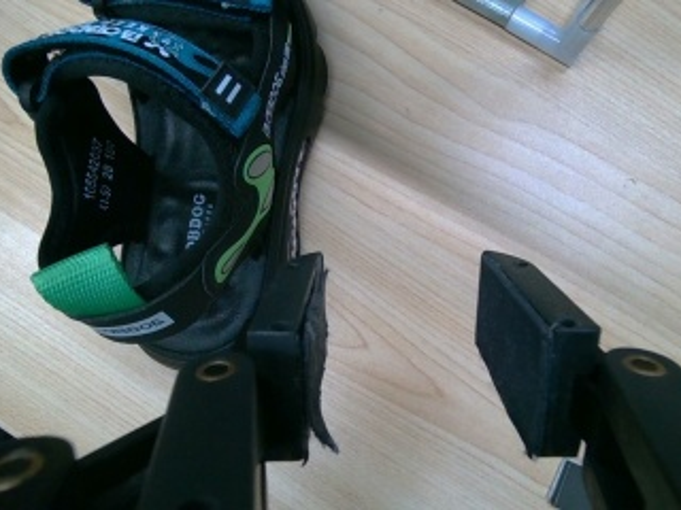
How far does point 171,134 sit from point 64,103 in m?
0.049

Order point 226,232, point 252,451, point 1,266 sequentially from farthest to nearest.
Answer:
1. point 1,266
2. point 226,232
3. point 252,451

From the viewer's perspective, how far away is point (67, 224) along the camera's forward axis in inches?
5.96

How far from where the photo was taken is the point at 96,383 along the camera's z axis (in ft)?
0.703

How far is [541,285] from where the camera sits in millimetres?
84

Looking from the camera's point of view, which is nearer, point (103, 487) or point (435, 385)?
point (103, 487)

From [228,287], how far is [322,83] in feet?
0.329

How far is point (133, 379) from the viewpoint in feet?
0.699

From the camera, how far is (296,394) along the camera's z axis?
0.254 ft

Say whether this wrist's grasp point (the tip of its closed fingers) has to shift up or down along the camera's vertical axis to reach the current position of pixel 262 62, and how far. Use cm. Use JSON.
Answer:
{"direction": "up", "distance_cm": 7.7}

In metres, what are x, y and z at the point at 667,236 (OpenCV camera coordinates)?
(0.147, -0.008, 0.199)

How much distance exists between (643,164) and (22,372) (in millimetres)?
299

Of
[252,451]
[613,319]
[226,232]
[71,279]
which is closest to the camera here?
[252,451]

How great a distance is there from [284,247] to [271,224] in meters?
0.013

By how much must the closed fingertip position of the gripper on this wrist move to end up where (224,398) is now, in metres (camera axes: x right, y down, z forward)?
(-0.031, 0.012, -0.045)

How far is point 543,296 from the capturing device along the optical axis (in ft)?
0.263

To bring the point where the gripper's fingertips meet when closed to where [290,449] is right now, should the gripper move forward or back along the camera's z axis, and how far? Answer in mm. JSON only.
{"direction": "back", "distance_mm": 32}

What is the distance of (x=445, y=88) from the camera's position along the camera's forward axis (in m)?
0.212

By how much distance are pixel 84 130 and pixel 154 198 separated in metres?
0.039

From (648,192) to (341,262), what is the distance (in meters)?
0.143

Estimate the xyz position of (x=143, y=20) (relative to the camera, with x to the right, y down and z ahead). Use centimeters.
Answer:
(-6.8, -8.2, 16.3)

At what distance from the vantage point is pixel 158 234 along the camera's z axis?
0.187 metres

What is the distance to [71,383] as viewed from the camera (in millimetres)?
215

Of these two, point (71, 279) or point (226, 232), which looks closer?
point (71, 279)

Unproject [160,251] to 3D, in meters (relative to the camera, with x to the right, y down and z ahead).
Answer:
(-0.071, -0.001, 0.186)

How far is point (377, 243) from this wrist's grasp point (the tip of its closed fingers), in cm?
9.8

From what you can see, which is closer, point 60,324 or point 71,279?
point 71,279
